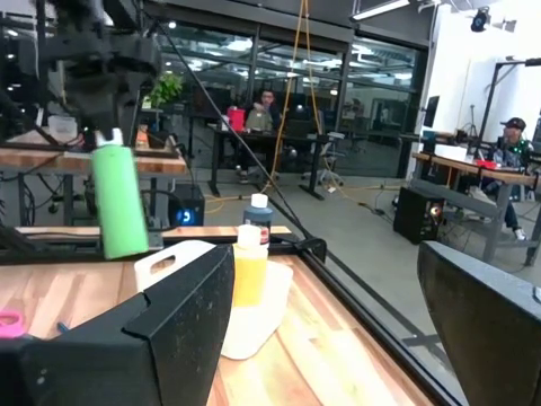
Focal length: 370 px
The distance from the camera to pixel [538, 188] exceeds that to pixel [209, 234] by 2.38m.
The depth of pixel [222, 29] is 4.76m.
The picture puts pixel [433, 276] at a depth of 0.10m.
